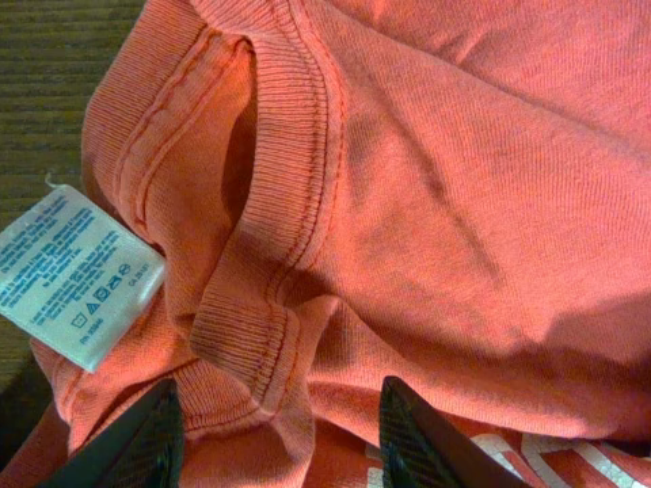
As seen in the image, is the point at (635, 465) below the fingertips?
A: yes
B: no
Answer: A
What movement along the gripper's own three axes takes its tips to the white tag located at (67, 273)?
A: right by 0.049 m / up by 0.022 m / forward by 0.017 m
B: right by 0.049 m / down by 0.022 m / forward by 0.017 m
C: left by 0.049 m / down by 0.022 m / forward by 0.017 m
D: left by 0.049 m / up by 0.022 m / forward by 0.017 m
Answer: D
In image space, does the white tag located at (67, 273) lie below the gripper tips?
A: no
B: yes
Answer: A
